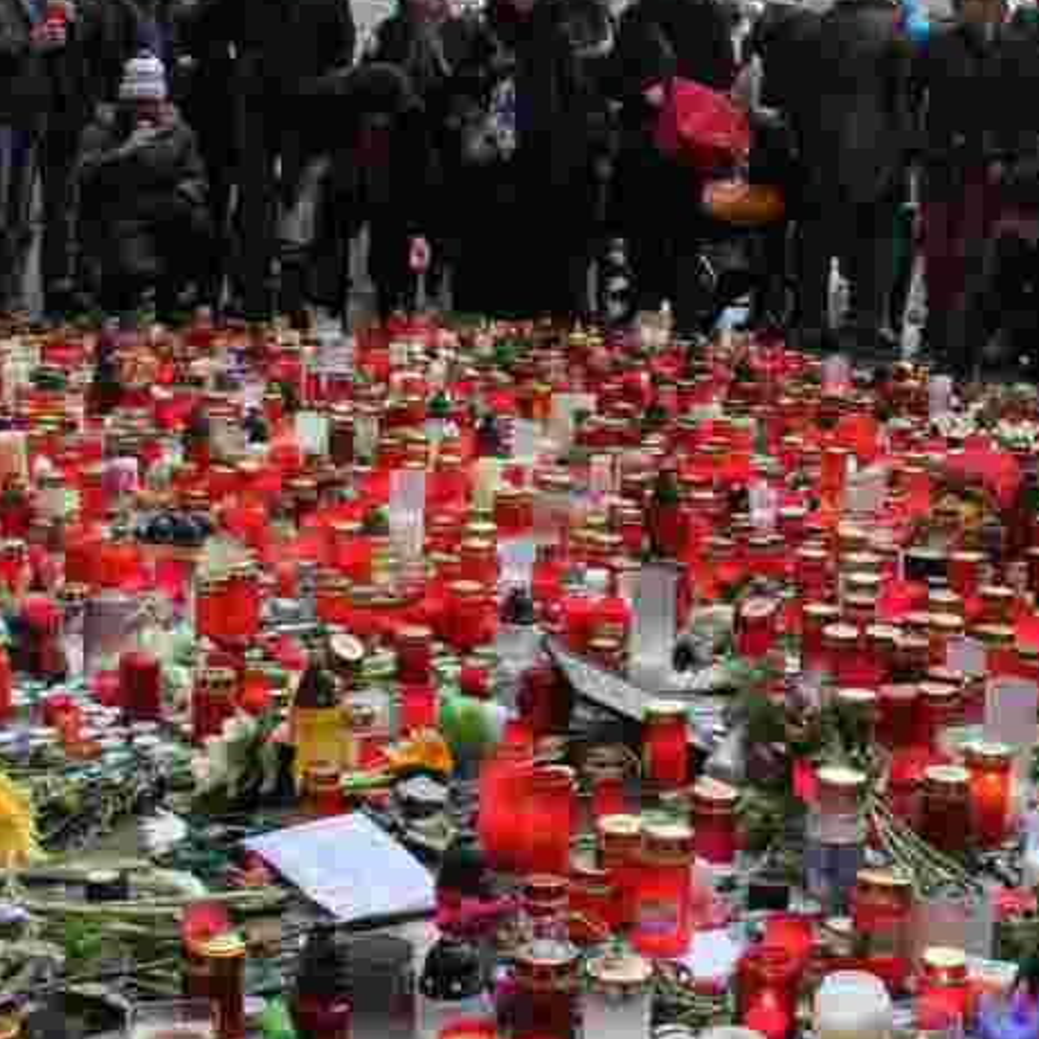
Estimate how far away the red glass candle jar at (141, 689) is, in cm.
401.6
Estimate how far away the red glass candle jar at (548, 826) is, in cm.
342.4
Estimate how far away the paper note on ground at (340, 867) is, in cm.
330.3
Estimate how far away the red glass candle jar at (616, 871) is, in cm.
313.7
